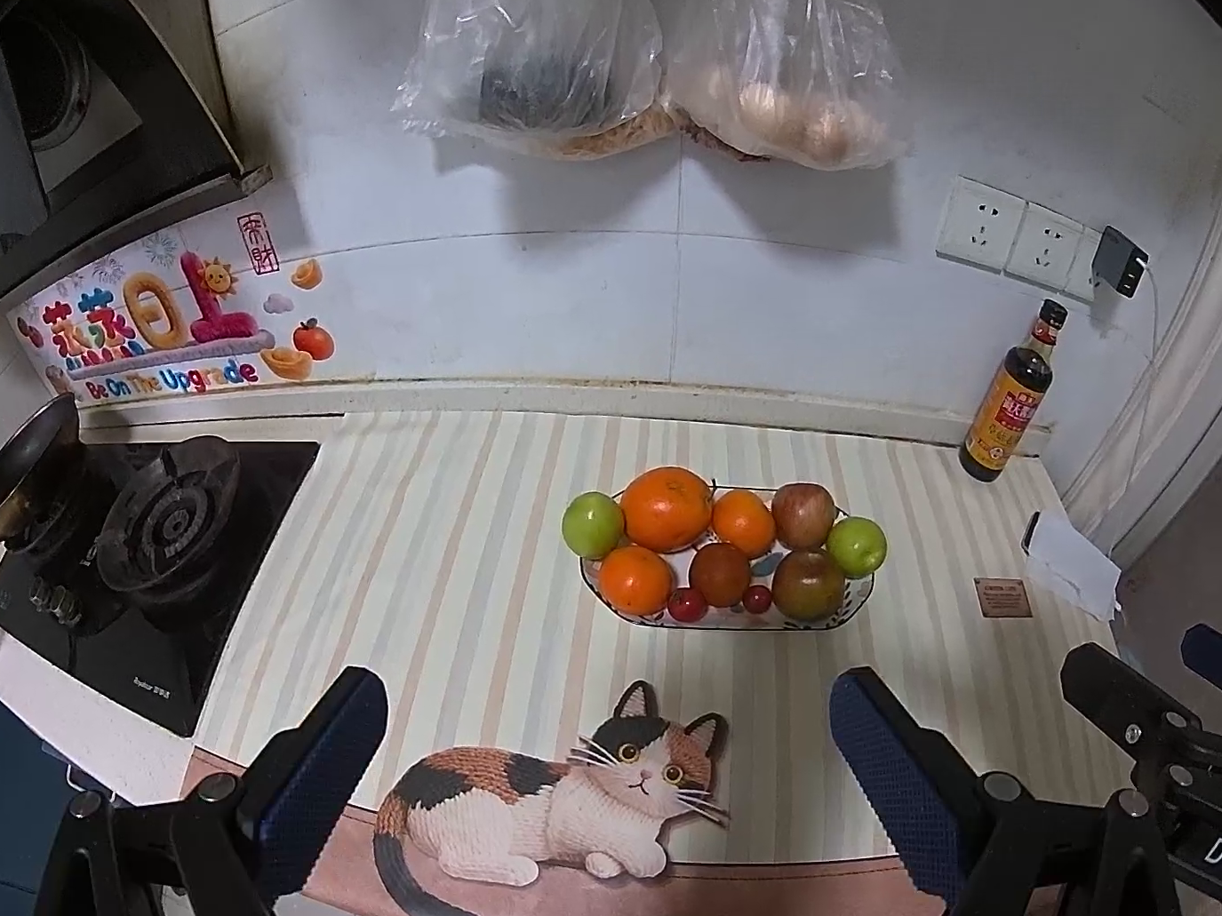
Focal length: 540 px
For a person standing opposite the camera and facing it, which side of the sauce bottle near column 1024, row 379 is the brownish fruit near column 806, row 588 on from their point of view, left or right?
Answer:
Right
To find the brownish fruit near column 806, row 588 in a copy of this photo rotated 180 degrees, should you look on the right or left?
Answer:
Left
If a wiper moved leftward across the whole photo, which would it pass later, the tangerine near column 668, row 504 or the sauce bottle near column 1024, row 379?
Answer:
The tangerine
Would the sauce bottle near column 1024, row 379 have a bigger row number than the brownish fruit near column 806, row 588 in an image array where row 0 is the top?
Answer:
No
